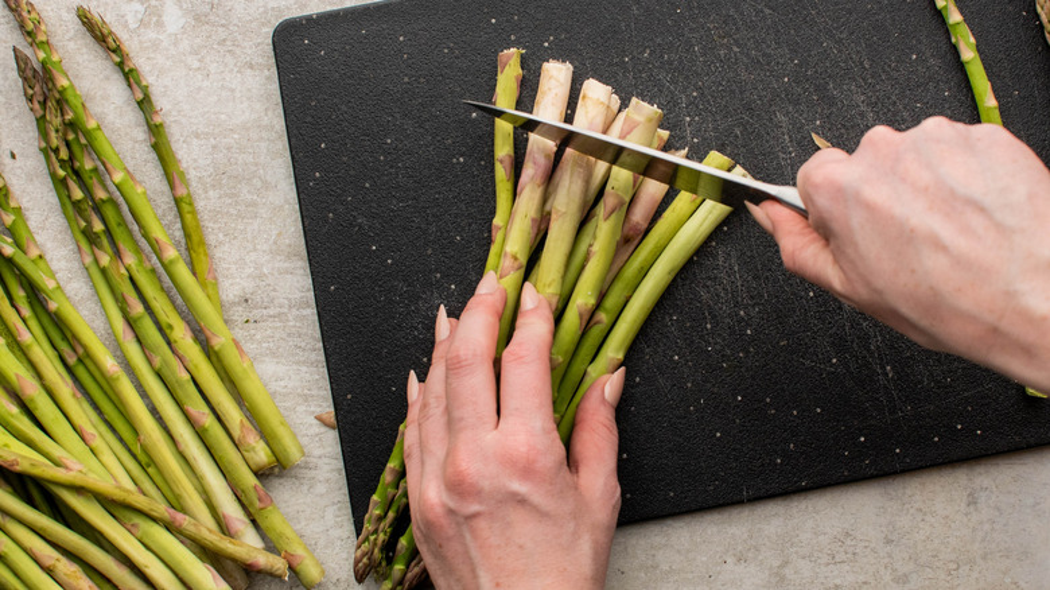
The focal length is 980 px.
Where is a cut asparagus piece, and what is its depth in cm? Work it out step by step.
Location: (605, 236)
Endpoints: (553, 389), (648, 107)
Span in pixels = sqrt((648 - 553)^2 + (389 - 107)^2) = 298 px
Actual span ≈ 13.5 cm
Distance from the camera = focal length * actual span / span in pixels = 980 * 13.5 / 298 = 44.4 cm
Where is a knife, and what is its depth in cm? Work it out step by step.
Location: (654, 156)
Endpoints: (466, 103), (805, 208)
Span in pixels = sqrt((805 - 466)^2 + (208 - 103)^2) = 355 px
Actual span ≈ 15.3 cm
Distance from the camera = focal length * actual span / span in pixels = 980 * 15.3 / 355 = 42.2 cm
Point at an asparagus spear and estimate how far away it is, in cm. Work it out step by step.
Location: (170, 313)
Endpoints: (65, 138), (264, 469)
Span in pixels = sqrt((264 - 65)^2 + (469 - 138)^2) = 386 px
Actual span ≈ 18.7 cm
Distance from the camera = focal length * actual span / span in pixels = 980 * 18.7 / 386 = 47.5 cm
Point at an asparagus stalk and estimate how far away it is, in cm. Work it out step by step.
Location: (166, 165)
Endpoints: (81, 7), (275, 460)
Span in pixels = sqrt((275 - 81)^2 + (460 - 7)^2) = 493 px
Actual span ≈ 24.4 cm
Distance from the camera = focal length * actual span / span in pixels = 980 * 24.4 / 493 = 48.5 cm
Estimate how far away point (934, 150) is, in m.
0.345
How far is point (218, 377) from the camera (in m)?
0.482
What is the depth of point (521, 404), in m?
0.390
